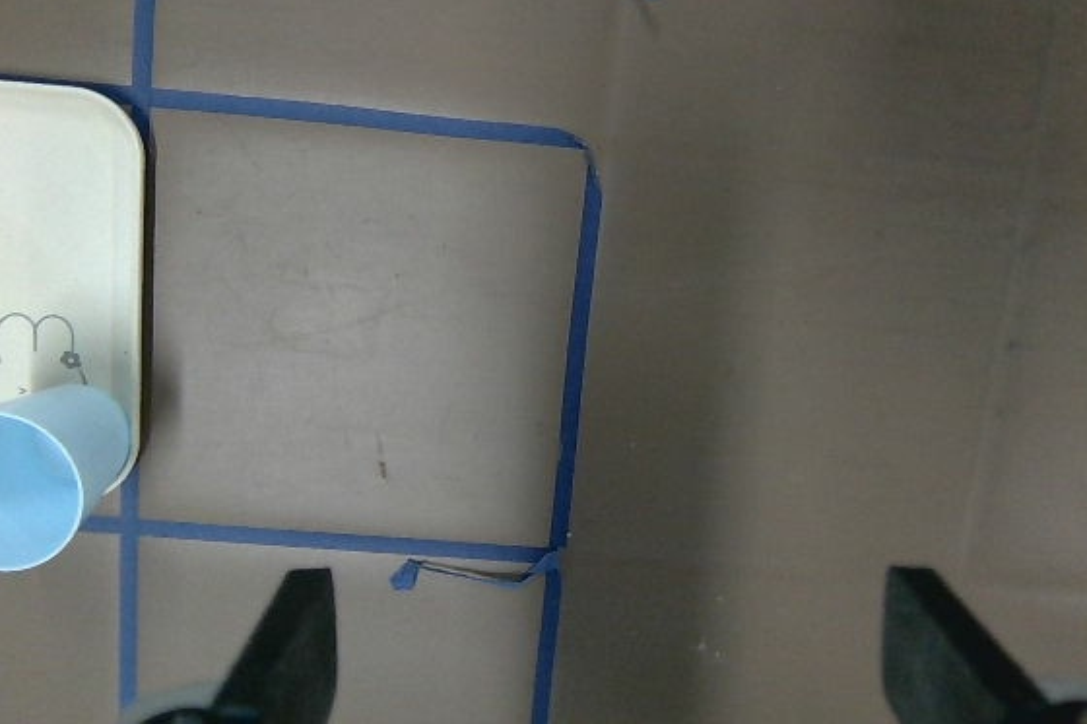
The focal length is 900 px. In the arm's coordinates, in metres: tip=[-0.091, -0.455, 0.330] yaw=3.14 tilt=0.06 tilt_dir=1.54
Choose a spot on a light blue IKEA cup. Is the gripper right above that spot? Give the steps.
Light blue IKEA cup: at (20, 470)
Going straight down, the gripper lands at: (572, 264)
Offset right in the image: about -0.277 m
Offset up in the image: about -0.089 m
Image right, in the arm's axes = (cos(yaw), sin(yaw)) = (cos(3.14), sin(3.14)) = (-1.000, 0.002)
Image up, in the arm's axes = (-sin(yaw), cos(yaw)) = (-0.002, -1.000)
Move = offset right * image right + offset up * image up = -0.277 * (-1.000, 0.002) + (-0.089) * (-0.002, -1.000) = (0.277, 0.088) m
New position = tip + move = (-0.091, -0.455) + (0.277, 0.088) = (0.186, -0.367) m
Length of the move = sqrt(0.277^2 + 0.088^2) = 0.291 m
Lined up (within 0.02 m)? 0.291 >= 0.02, so no
